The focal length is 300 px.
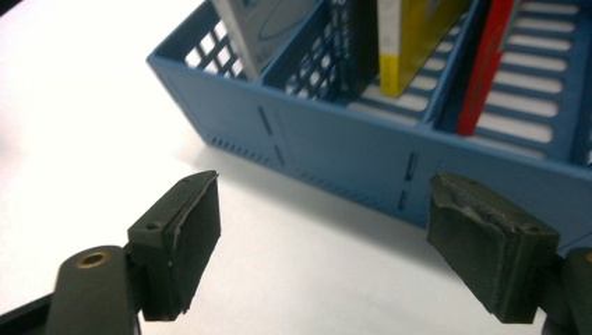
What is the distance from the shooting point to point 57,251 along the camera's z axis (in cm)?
23.2

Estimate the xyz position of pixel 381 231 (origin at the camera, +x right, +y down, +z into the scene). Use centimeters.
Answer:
(5.5, 4.0, 19.4)

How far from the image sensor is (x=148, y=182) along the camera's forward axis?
0.249 metres

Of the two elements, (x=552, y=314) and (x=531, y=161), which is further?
(x=531, y=161)

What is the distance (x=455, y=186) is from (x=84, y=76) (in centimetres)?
40.9

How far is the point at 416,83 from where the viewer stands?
0.814 feet

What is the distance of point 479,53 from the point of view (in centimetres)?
16.2

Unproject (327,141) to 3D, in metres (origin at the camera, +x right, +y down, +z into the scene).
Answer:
(0.017, -0.014, 0.159)

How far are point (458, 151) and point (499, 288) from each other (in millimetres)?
62

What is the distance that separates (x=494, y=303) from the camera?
0.069m

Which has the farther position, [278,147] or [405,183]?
[278,147]

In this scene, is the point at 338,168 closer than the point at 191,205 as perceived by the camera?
No

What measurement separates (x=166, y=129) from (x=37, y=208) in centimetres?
12.7

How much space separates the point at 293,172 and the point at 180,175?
3.84 inches

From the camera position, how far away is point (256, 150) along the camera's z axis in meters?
0.215

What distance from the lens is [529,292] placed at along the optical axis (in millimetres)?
65

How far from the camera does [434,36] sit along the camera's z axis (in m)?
0.251

